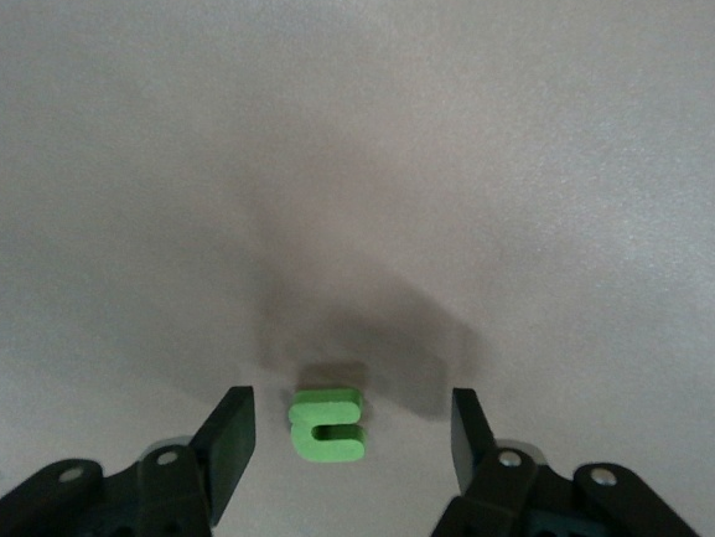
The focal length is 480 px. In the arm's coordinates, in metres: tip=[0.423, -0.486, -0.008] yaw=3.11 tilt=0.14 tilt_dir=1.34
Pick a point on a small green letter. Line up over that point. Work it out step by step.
Small green letter: at (326, 434)
Going straight down, the gripper lands at: (351, 426)
Gap right in the picture ≈ -0.009 m
Gap up in the picture ≈ -0.001 m
Picture right, in the arm's axes = (cos(yaw), sin(yaw)) = (cos(3.11), sin(3.11)) = (-1.000, 0.032)
Picture up, in the arm's axes = (-sin(yaw), cos(yaw)) = (-0.032, -1.000)
Move = gap right * picture right + gap up * picture up = -0.009 * (-1.000, 0.032) + (-0.001) * (-0.032, -1.000) = (0.009, 0.001) m
Target = tip + move = (0.423, -0.486) + (0.009, 0.001) = (0.432, -0.485) m
Distance to move = sqrt(0.009^2 + 0.001^2) = 0.009 m
Lined up already (within 0.02 m)? 0.009 < 0.02, so yes
